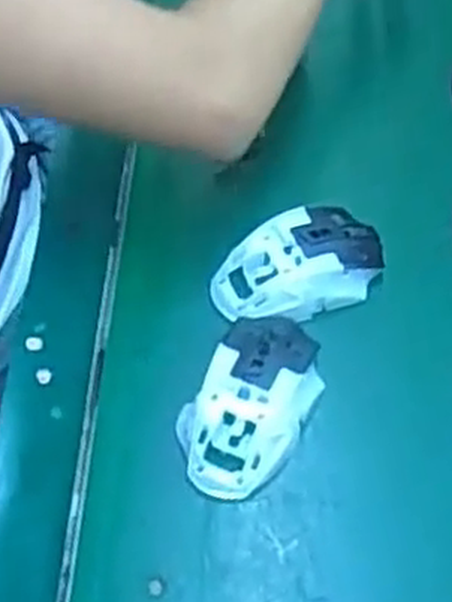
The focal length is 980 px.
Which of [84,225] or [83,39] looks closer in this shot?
[83,39]

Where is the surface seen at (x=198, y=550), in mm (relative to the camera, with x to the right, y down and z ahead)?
(-15, 136, 545)

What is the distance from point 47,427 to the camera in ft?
1.915

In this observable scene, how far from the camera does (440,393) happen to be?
1.978 ft

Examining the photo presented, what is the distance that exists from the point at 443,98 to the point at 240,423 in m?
0.331

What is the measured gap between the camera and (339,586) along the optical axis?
1.760ft

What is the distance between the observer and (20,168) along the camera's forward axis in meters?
0.817

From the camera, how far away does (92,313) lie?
2.045ft

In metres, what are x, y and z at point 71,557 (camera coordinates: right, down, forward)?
(-0.083, 0.138, 0.542)

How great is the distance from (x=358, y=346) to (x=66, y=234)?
0.214m

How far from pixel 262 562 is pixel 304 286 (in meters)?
0.169

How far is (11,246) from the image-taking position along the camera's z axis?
2.628 feet

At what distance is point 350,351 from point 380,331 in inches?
0.99

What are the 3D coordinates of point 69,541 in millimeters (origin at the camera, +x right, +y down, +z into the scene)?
(-84, 130, 545)

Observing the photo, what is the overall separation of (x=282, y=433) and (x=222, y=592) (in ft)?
0.297

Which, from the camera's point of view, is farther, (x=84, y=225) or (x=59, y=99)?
(x=84, y=225)

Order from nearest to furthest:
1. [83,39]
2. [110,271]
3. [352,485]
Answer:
[83,39] < [352,485] < [110,271]

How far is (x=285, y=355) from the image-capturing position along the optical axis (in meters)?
0.578

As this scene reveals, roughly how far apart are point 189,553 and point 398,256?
0.241 metres

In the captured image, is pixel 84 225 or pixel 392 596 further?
pixel 84 225

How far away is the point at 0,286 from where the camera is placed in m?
0.796

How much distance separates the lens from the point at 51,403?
59.0cm

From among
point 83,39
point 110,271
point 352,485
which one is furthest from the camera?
point 110,271
